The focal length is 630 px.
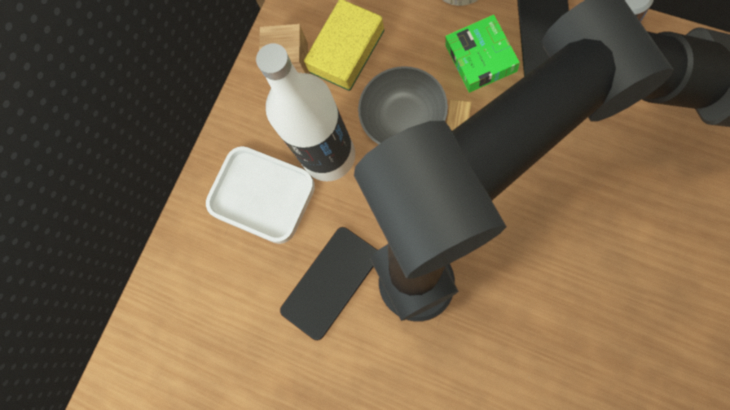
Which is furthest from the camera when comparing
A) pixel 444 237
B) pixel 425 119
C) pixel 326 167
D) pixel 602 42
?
pixel 425 119

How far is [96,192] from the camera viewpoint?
3.701 feet

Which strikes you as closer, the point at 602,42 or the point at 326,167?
the point at 602,42

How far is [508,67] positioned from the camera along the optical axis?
850mm

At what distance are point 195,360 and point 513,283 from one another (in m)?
0.431

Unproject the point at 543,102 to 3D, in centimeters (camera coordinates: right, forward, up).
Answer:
(12.8, 45.3, 7.3)

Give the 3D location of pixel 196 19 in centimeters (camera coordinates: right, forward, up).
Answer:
(-32.6, 122.6, 36.0)

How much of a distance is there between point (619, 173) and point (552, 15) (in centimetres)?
24.2

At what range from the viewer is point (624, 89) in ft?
1.612

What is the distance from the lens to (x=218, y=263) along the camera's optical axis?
0.868 meters

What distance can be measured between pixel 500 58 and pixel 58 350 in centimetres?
96.1

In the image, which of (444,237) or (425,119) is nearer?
(444,237)

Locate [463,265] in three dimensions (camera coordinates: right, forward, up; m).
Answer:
(0.129, 0.827, -0.079)

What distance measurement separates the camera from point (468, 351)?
80.2 cm

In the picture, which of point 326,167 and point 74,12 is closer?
point 326,167

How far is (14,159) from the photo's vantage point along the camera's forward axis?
91.6 cm

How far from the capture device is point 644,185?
2.697 feet

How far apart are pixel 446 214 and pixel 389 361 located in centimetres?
46.9

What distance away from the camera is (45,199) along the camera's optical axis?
1.009 meters

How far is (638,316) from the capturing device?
78.6 cm

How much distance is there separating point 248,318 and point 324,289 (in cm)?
11.2

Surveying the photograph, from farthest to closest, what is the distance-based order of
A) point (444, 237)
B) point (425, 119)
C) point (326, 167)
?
point (425, 119) > point (326, 167) > point (444, 237)

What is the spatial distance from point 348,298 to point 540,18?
47.2cm
